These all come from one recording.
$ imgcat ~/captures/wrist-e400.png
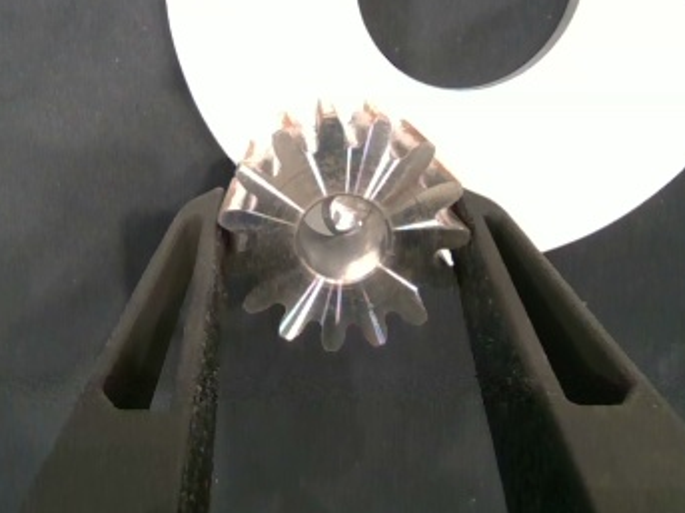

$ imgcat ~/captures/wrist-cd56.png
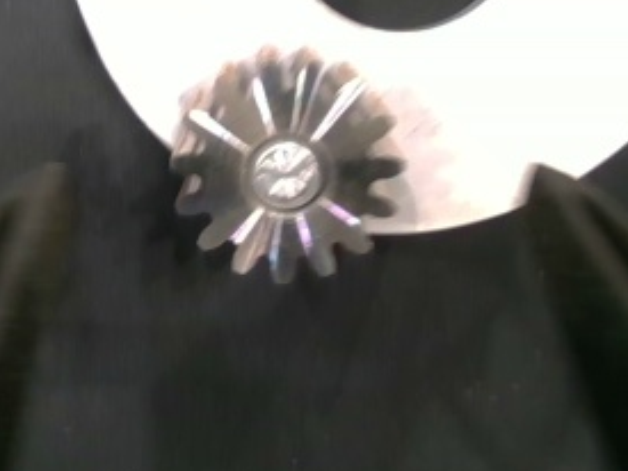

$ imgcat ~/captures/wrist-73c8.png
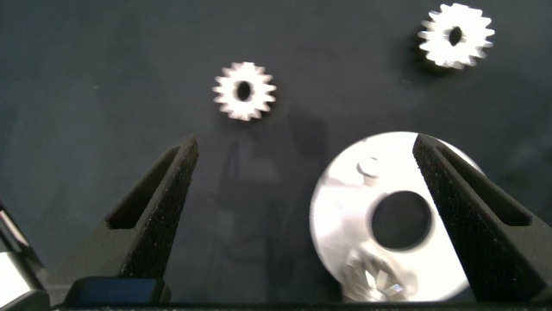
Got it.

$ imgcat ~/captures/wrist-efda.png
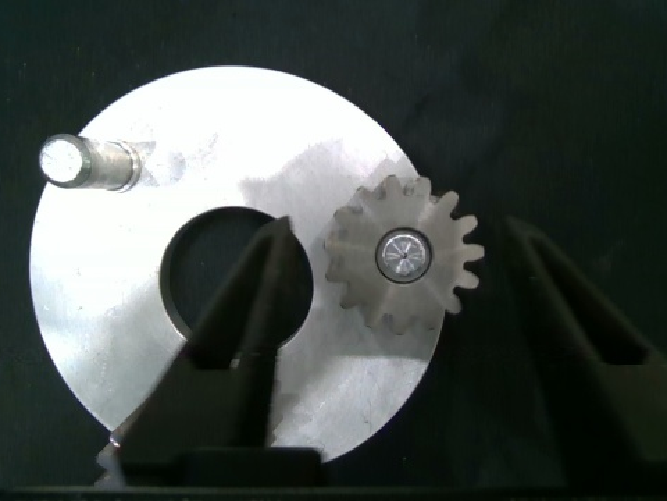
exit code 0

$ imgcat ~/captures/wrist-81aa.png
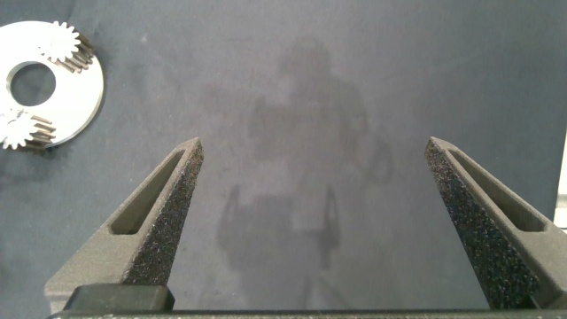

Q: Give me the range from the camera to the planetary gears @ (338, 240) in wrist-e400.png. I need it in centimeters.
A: Roughly 10.8 cm from the viewpoint.
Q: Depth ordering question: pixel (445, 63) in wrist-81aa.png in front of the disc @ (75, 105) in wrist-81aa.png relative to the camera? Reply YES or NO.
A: NO
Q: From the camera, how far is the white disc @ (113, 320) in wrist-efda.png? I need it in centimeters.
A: The camera is 15.6 cm from the white disc @ (113, 320) in wrist-efda.png.
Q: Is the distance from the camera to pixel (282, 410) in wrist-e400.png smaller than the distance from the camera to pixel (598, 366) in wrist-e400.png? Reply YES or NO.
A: NO
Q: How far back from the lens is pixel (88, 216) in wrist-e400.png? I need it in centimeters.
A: Looks like 17.0 cm.
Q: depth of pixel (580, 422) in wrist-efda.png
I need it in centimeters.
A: It's about 7.7 cm away.
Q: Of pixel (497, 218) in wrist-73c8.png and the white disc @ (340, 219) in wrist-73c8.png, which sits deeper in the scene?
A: My answer is the white disc @ (340, 219) in wrist-73c8.png.
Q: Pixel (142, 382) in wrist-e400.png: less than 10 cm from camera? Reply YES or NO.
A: YES
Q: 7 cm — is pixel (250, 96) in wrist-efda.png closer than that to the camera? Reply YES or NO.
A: NO
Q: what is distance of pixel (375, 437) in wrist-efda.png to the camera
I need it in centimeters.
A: Roughly 16.1 cm.
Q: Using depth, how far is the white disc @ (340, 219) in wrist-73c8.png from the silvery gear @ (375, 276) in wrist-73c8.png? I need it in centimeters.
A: Close to 4.7 cm.
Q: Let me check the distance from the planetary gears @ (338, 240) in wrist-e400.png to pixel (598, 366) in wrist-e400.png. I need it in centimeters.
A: About 4.3 cm.
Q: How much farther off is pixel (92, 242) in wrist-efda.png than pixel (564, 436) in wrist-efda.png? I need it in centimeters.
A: Pixel (92, 242) in wrist-efda.png is 6.8 cm farther back.
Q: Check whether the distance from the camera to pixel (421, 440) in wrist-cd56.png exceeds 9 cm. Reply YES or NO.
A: YES
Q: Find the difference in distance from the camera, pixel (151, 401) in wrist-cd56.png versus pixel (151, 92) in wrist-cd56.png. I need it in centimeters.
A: Pixel (151, 401) in wrist-cd56.png is farther by 3.3 cm.
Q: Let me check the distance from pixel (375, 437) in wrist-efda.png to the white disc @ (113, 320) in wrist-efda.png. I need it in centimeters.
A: roughly 10.0 cm
